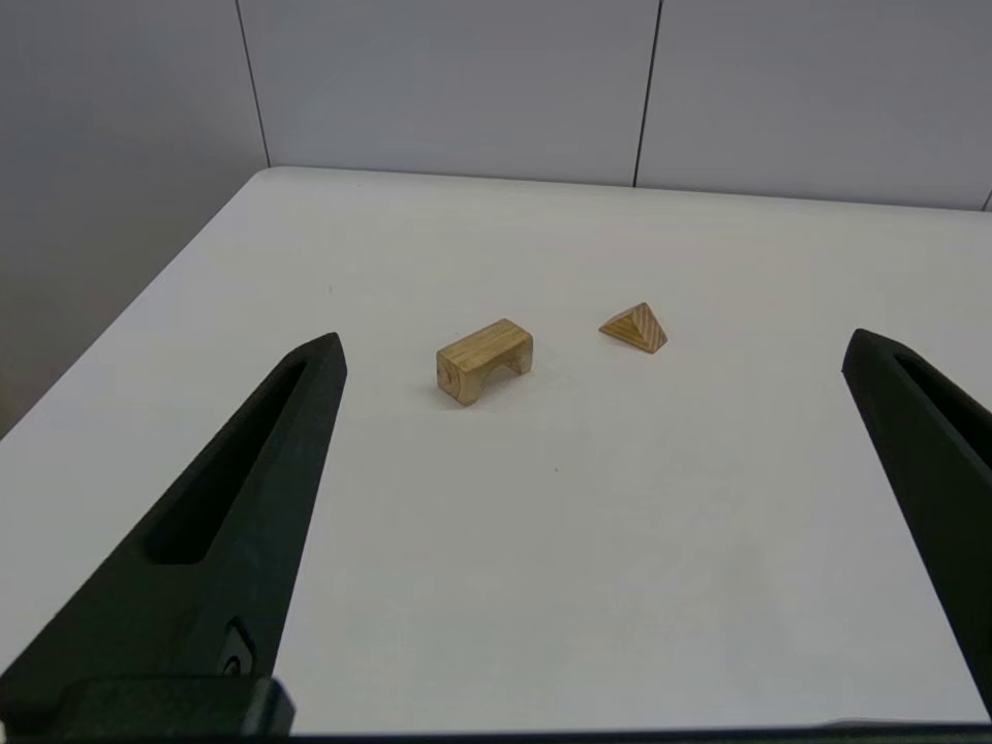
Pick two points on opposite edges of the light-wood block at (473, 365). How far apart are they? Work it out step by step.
Physical size: about 6.8 cm
Edges: (439, 386), (529, 334)
Size in the image = sqrt((529 - 439)^2 + (386 - 334)^2) = 104 px
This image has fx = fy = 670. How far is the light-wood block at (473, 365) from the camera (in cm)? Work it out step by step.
Depth = focal length * physical size / size in the image = 670 * 6.8 / 104 = 43.8 cm
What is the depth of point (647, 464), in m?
0.40
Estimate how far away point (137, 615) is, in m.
0.07
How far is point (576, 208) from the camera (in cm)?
67.1
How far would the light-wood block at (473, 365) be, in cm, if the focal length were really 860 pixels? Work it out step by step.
Depth = focal length * physical size / size in the image = 860 * 6.8 / 104 = 56.2 cm
